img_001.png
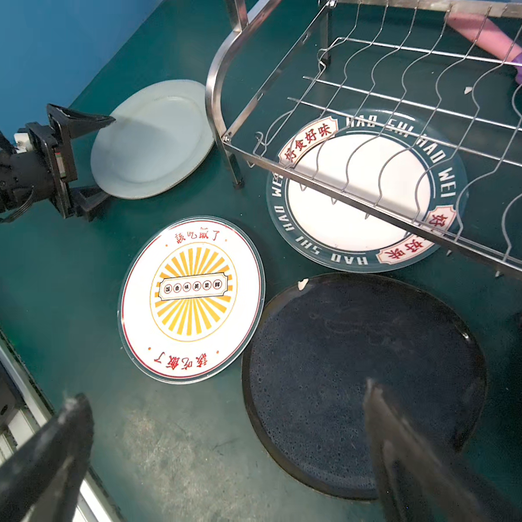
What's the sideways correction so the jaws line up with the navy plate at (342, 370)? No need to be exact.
0.12 m right
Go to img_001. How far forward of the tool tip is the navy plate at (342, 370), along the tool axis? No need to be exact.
0.13 m
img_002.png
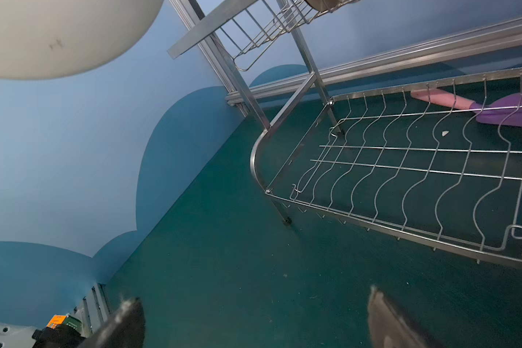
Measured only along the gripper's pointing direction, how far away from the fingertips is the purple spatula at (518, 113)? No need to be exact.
0.26 m
